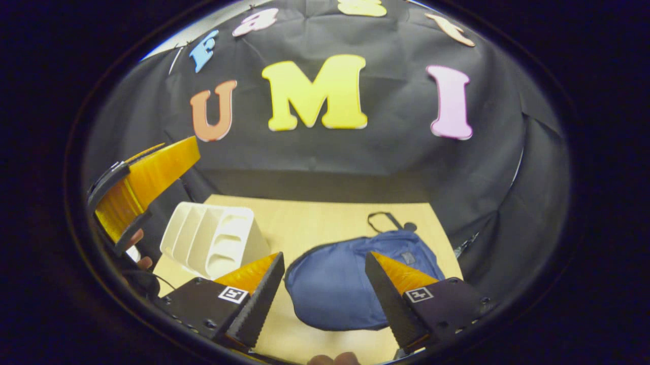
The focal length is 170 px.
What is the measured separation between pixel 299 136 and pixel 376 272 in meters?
0.550

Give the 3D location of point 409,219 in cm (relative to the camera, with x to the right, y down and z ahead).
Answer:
(35.8, 10.0, 62.2)

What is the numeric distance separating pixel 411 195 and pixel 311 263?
20.00 inches

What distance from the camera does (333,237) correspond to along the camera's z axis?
57.8 centimetres

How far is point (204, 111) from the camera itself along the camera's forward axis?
1.755 feet

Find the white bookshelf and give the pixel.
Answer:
[213,241]

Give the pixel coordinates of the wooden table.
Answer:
[325,218]

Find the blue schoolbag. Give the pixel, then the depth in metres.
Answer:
(335,289), 0.362 metres

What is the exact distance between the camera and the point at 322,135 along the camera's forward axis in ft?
1.741

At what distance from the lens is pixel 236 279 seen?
0.089 meters

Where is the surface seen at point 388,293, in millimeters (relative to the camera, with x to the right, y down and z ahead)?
(43, 71, 87)

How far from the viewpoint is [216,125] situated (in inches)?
22.69

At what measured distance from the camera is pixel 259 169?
2.204 ft

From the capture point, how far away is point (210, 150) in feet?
2.135

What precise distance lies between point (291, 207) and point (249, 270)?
655 millimetres

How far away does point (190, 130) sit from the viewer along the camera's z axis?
58.4 centimetres

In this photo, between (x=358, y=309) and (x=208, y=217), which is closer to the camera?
(x=358, y=309)

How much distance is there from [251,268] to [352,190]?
1.970ft

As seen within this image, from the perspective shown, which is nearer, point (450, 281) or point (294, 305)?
point (450, 281)
